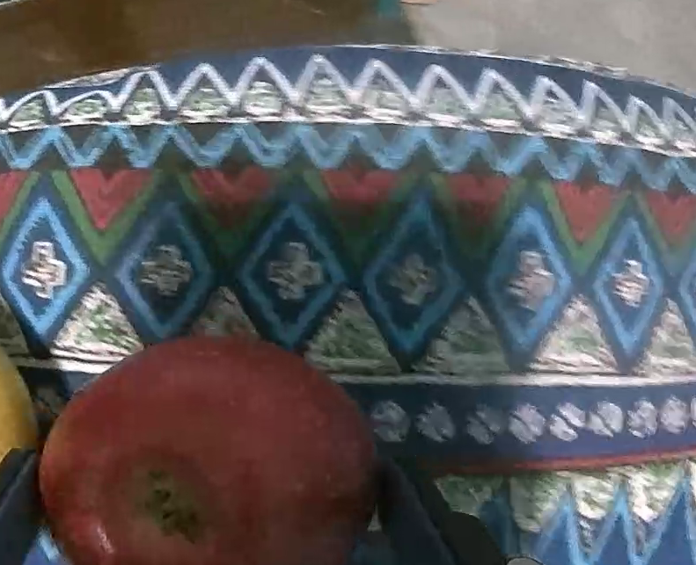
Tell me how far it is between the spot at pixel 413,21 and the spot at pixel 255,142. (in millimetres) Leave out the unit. 603
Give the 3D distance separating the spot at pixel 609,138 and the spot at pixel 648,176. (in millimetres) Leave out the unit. 18
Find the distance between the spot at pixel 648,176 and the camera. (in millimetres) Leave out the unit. 159
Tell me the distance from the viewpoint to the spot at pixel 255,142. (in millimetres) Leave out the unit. 150
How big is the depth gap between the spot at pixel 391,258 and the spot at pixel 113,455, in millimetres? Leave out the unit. 72
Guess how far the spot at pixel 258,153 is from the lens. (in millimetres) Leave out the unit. 150
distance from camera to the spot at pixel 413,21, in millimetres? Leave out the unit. 657
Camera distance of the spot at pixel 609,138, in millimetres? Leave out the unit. 159
